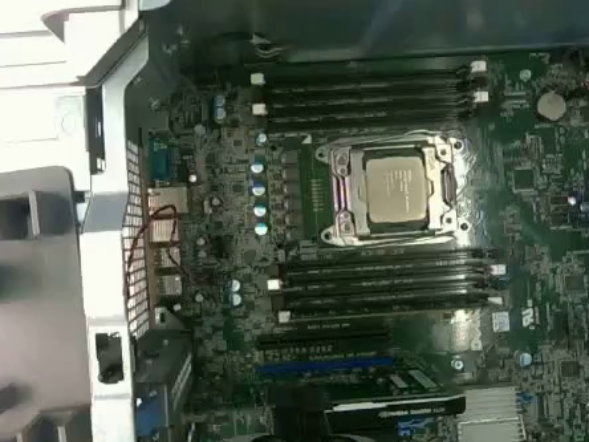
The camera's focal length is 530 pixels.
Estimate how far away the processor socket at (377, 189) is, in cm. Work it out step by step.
Physical size ≈ 8.3 cm
Opposite edges: (333, 192), (455, 185)
Apparent size = sqrt((455 - 333)^2 + (192 - 185)^2) = 122 px
Depth = focal length * physical size / apparent size = 530 * 8.3 / 122 = 36.1 cm
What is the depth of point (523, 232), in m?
0.360
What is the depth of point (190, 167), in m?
0.357
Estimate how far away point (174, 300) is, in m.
0.347
